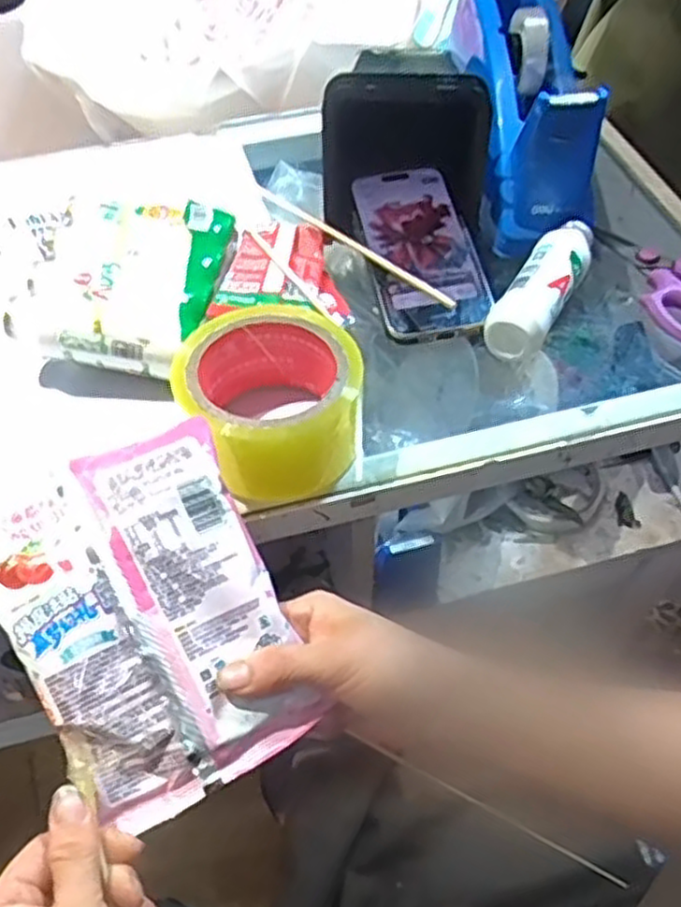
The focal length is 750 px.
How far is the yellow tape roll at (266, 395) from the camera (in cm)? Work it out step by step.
Opposite edges: (266, 304), (266, 509)
Actual span ≈ 11.7 cm
Span in the image = 509 - 304 = 205 px
Distance from the camera = focal length * actual span / span in the image = 750 * 11.7 / 205 = 42.8 cm
